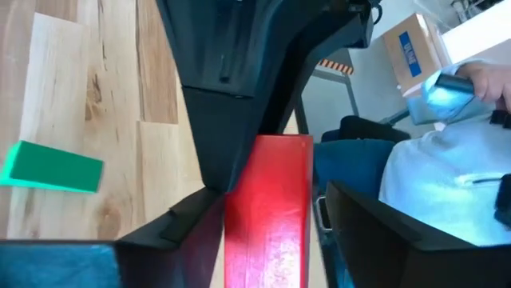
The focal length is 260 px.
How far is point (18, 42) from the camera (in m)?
0.229
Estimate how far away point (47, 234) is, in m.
0.201
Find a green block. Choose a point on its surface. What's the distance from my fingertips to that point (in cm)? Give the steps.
Where the fingertips would meet: pixel (281, 191), depth ≈ 11.0 cm
Green block: pixel (43, 167), depth ≈ 19.8 cm
Ahead = object depth - fingertip depth = 19.8 - 11.0 = 8.8 cm
Right of the fingertips ≈ -17.6 cm
Down from the fingertips ≈ -0.3 cm
Total distance = √(ahead² + right² + down²) = √(8.8² + (-17.6)² + (-0.3)²) = 19.7 cm
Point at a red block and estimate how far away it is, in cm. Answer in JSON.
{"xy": [268, 201], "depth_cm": 9.5}
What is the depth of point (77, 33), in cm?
25.8
